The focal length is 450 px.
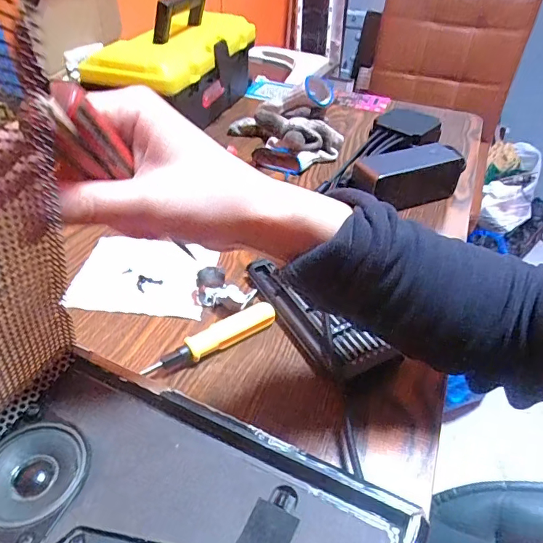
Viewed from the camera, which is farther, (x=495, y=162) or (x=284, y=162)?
(x=495, y=162)

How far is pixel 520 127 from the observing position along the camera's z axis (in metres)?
1.415

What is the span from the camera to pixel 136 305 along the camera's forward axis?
1.384ft

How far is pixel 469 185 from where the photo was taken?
1.871 feet

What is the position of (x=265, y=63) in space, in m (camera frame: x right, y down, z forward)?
(-0.017, -0.562, 1.227)

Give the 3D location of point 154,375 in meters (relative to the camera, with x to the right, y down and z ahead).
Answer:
(-0.092, 0.082, 0.357)

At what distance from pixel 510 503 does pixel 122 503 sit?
0.438 metres

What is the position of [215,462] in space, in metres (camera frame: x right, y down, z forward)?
(-0.027, 0.092, 0.220)

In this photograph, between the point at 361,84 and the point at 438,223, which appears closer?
the point at 438,223

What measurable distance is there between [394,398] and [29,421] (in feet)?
0.797

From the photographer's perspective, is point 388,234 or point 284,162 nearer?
point 388,234

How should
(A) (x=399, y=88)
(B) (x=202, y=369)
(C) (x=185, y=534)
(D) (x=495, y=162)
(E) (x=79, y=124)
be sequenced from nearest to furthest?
(E) (x=79, y=124) < (C) (x=185, y=534) < (B) (x=202, y=369) < (A) (x=399, y=88) < (D) (x=495, y=162)

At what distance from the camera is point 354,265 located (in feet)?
0.790

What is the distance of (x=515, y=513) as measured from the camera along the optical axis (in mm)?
468

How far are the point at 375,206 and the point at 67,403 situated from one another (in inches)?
7.71

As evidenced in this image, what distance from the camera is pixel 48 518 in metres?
0.196

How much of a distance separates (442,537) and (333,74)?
1.164 metres

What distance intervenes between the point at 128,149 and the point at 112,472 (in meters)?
0.150

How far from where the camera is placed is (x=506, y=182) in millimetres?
1447

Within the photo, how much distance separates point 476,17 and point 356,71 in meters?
0.592

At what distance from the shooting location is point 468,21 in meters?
1.019

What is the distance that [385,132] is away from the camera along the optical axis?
1.962 ft

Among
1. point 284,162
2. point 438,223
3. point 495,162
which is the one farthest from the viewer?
point 495,162
